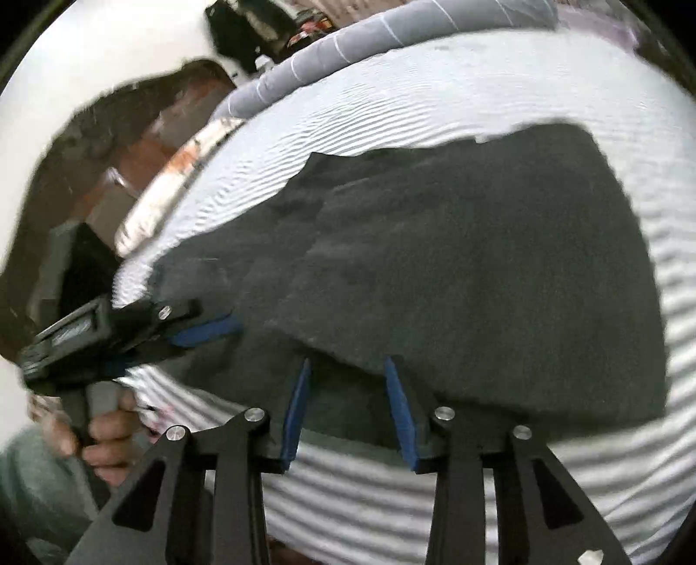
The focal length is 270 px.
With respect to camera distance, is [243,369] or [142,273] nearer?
[243,369]

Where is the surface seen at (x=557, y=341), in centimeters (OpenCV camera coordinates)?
(9.5, 2.1, 9.1)

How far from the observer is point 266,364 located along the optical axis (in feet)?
0.586

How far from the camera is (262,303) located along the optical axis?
208 millimetres

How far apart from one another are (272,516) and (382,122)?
412 mm

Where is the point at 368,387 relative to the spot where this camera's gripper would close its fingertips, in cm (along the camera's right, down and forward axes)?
(1.1, 1.2, 0.4)

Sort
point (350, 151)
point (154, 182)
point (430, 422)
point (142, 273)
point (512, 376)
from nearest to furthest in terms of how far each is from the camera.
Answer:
point (430, 422) < point (512, 376) < point (350, 151) < point (142, 273) < point (154, 182)

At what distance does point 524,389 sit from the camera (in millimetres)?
91

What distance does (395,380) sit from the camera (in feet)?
0.317

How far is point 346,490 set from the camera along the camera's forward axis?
0.120m

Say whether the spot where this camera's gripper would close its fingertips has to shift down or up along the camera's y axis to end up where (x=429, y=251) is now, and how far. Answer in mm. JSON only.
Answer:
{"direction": "up", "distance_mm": 61}

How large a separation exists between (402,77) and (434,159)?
0.347m

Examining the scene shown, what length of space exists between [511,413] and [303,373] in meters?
0.090

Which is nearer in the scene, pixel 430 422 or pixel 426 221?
pixel 430 422

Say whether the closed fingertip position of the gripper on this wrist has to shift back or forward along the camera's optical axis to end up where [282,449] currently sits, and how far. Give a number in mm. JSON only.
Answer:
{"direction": "back", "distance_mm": 64}

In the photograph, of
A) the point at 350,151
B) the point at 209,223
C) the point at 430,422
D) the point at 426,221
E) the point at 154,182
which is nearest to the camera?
the point at 430,422

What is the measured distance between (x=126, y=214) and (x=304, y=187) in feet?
4.023

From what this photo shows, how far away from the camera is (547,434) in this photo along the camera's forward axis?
8.2cm

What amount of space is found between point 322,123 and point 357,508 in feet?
1.630

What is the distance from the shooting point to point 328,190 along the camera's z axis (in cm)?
23.8

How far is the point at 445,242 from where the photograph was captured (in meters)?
0.146

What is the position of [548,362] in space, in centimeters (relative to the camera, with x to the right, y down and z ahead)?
(8.9, 3.0, 8.9)

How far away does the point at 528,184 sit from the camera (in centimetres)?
13.2

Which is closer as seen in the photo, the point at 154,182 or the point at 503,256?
the point at 503,256

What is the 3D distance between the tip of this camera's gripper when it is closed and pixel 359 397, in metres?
0.019

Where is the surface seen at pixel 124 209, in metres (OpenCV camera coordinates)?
(-1.055, -0.407, 0.907)

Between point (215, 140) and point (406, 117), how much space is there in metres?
0.879
